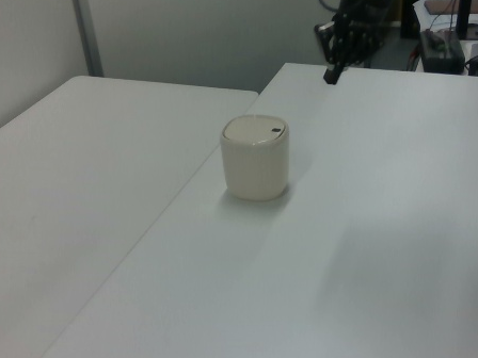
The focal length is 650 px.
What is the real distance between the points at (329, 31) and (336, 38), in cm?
2.1
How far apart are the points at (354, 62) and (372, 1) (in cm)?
12.4
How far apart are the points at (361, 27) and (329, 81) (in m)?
0.11
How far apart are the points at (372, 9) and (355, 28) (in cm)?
5.2
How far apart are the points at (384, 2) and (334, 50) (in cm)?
12.2
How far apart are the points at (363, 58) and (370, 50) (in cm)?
1.7
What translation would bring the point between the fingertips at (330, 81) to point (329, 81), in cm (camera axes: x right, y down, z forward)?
-0.3, 0.3, -1.0
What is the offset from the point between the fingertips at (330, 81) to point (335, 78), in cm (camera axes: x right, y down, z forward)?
0.8, -0.3, -1.1
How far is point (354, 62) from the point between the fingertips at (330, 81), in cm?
5.4
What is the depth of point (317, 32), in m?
1.04
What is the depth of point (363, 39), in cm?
105.2
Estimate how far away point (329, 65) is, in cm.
109.7
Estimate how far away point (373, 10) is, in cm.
99.5
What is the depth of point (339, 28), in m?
1.03
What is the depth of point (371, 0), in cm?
98.5
